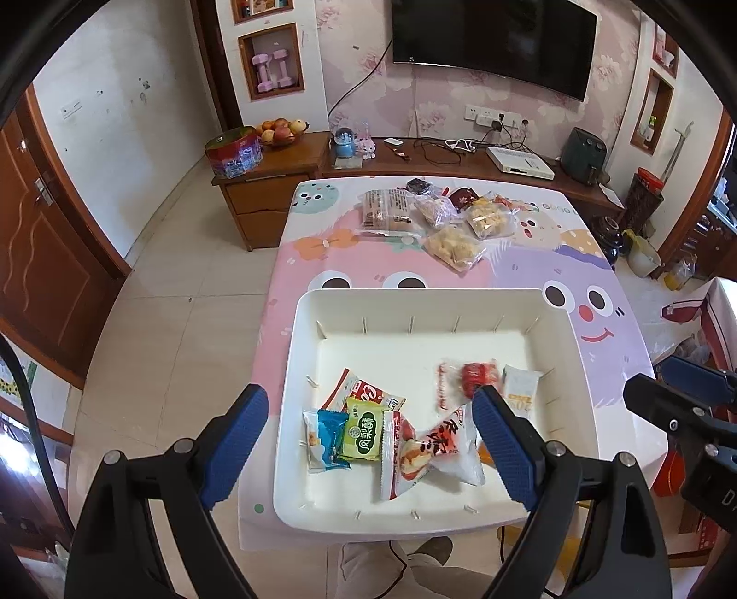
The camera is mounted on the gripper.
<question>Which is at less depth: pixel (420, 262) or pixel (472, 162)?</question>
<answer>Pixel (420, 262)</answer>
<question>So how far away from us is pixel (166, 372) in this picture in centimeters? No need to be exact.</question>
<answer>106 centimetres</answer>
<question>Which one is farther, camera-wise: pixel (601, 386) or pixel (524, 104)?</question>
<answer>Pixel (524, 104)</answer>
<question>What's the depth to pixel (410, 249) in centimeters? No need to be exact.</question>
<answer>46 centimetres</answer>
